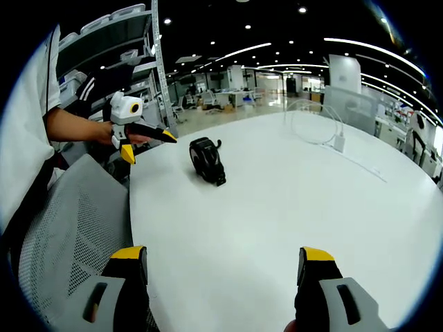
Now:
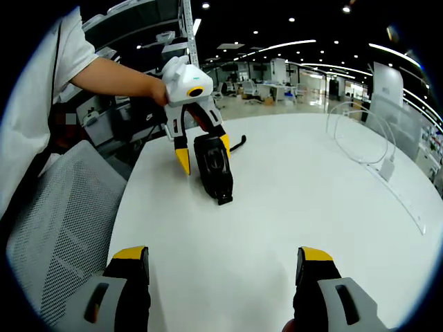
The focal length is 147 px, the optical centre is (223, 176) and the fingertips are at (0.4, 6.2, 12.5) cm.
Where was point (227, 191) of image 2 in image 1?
[220, 175]
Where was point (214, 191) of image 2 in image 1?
[212, 177]
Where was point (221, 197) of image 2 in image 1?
[218, 180]
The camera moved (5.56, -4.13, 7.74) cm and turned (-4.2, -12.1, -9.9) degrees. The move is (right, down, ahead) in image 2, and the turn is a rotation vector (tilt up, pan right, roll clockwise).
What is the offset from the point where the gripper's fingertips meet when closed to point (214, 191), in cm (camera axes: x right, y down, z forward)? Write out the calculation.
In image 1: (212, 177)
Lens distortion: small
Without the rotation = (212, 177) rotated by (4.2, 12.1, 9.9) degrees = (244, 167)
Shift in x = 244 − 214 = 30 px
Pixels from centre = 244 − 223 = 21 px
Depth = (focal length × move right − pixels from centre × move ahead) ÷ shift = (147 × 5.56 − 21 × 7.74) ÷ 30 = (817.32 − 162.54) ÷ 30 = 654.78 ÷ 30 = 21.8 cm
Right of the camera ≈ -1.5 cm
Down from the camera ≈ 2.4 cm
From the fingertips = (right, down, depth) − fingertips = (-1.5, 2.4, 21.8) − (0.4, 6.2, 12.5) = (-1.9, -3.8, 9.3) cm
Between the fingers? no
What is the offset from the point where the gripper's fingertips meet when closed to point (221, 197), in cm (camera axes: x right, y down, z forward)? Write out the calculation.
In image 1: (218, 180)
Lens distortion: small
Without the rotation = (218, 180) rotated by (4.2, 12.1, 9.9) degrees = (250, 171)
Shift in x = 250 − 221 = 29 px
Pixels from centre = 250 − 223 = 27 px
Depth = (focal length × move right − pixels from centre × move ahead) ÷ shift = (147 × 5.56 − 27 × 7.74) ÷ 29 = (817.32 − 208.98) ÷ 29 = 608.34 ÷ 29 = 21.0 cm
Right of the camera ≈ -0.4 cm
Down from the camera ≈ 3.1 cm
From the fingertips = (right, down, depth) − fingertips = (-0.4, 3.1, 21.0) − (0.4, 6.2, 12.5) = (-0.8, -3.1, 8.5) cm
Between the fingers? no
